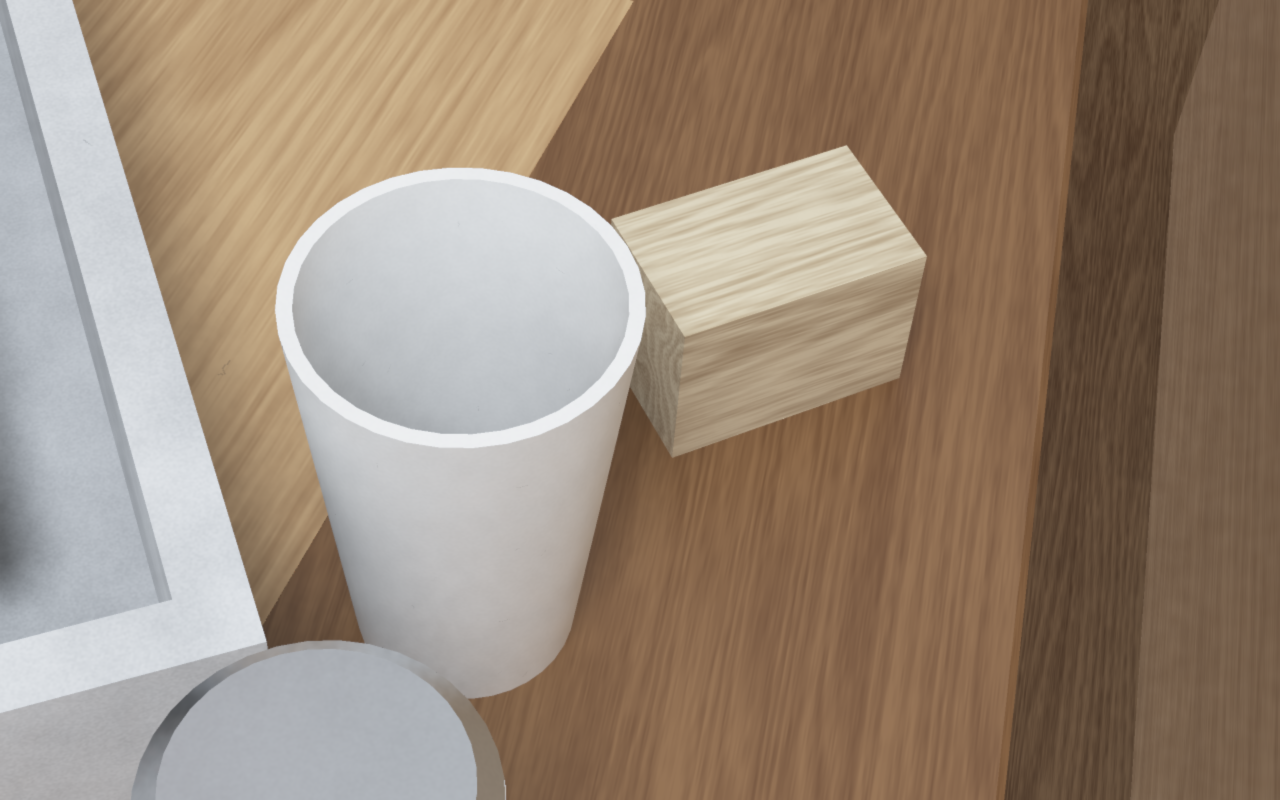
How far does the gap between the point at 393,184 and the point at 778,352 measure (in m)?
0.115

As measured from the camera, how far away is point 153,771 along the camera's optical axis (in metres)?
0.320

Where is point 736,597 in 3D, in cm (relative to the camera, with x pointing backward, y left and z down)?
(-50.3, -2.1, 4.4)

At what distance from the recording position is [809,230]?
51.3 centimetres

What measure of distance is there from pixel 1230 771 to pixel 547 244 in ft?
2.818

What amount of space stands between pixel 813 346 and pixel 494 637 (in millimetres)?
108

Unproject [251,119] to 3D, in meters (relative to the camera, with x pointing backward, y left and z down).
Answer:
(-0.586, 0.100, -0.073)

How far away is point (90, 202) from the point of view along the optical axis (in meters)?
0.465

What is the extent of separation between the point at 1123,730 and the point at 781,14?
1.009 meters

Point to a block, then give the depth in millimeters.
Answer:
[769, 298], 500 millimeters

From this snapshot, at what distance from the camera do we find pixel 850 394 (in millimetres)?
540

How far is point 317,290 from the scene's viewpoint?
16.98 inches

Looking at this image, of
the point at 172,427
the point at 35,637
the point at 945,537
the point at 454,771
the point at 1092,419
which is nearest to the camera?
the point at 454,771

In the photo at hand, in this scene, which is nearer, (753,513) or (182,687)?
(182,687)

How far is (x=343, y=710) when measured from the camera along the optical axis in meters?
0.327

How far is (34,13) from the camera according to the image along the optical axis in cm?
49.8

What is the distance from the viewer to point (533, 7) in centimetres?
61.8

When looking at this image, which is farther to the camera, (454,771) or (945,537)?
(945,537)
